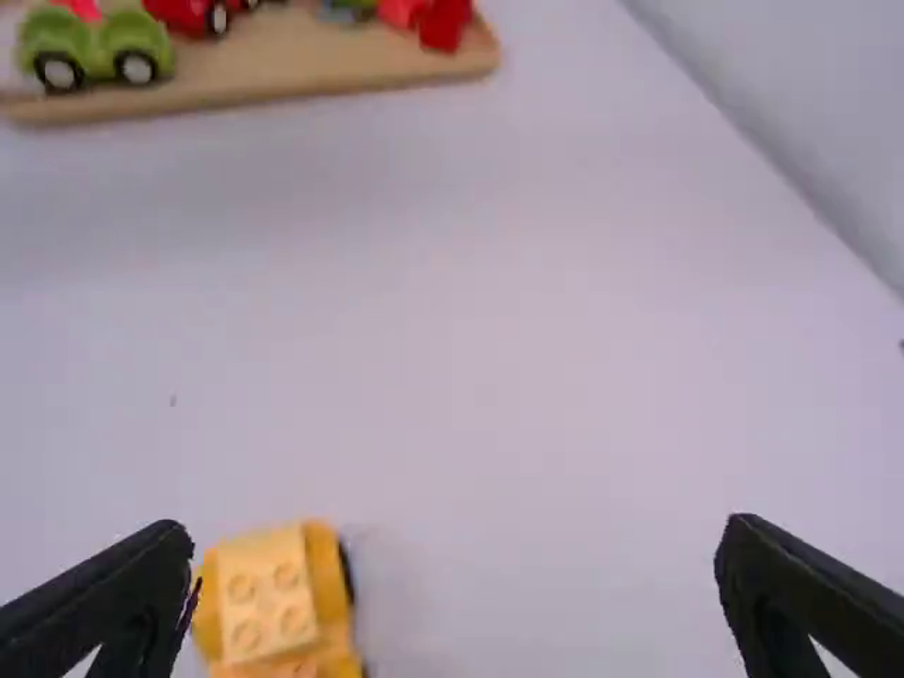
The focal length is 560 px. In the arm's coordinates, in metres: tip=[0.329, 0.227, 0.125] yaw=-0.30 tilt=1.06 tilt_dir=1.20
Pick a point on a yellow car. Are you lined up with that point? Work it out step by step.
Yellow car: pixel (277, 592)
Going straight down, the gripper lands at: (416, 652)
Offset right in the image ≈ -0.053 m
Offset up in the image ≈ 0.014 m
Image right, in the arm's axes = (cos(yaw), sin(yaw)) = (cos(-0.30), sin(-0.30)) = (0.955, -0.296)
Image up, in the arm's axes = (-sin(yaw), cos(yaw)) = (0.296, 0.955)
Move = offset right · image right + offset up · image up = -0.053 · (0.955, -0.296) + 0.014 · (0.296, 0.955) = (-0.046, 0.029) m
Goal = tip + move = (0.329, 0.227) + (-0.046, 0.029) = (0.283, 0.256) m
Distance to move = √((-0.046)² + 0.029²) = 0.054 m
Lined up (within 0.02 m)? 0.054 ≥ 0.02, so no
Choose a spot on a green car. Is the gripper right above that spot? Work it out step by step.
Green car: pixel (64, 48)
Going straight down, the gripper lands at: (416, 652)
Offset right in the image ≈ -0.251 m
Offset up in the image ≈ 0.351 m
Image right, in the arm's axes = (cos(yaw), sin(yaw)) = (cos(-0.30), sin(-0.30)) = (0.955, -0.296)
Image up, in the arm's axes = (-sin(yaw), cos(yaw)) = (0.296, 0.955)
Move = offset right · image right + offset up · image up = -0.251 · (0.955, -0.296) + 0.351 · (0.296, 0.955) = (-0.136, 0.410) m
Goal = tip + move = (0.329, 0.227) + (-0.136, 0.410) = (0.193, 0.637) m
Distance to move = √((-0.136)² + 0.410²) = 0.432 m
Lined up (within 0.02 m)? 0.432 ≥ 0.02, so no
